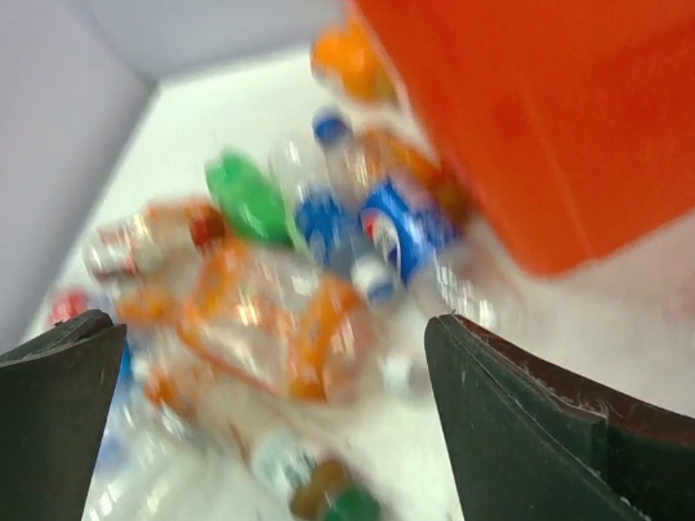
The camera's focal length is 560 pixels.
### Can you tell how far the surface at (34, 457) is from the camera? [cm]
Close to 9.3 centimeters.

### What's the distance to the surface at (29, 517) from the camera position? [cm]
Looks like 9.1 centimeters.

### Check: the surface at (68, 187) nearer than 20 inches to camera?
No

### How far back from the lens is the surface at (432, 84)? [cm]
Estimated at 25.9 centimeters.

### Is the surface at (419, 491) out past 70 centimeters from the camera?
No

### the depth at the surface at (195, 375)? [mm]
497 millimeters from the camera.

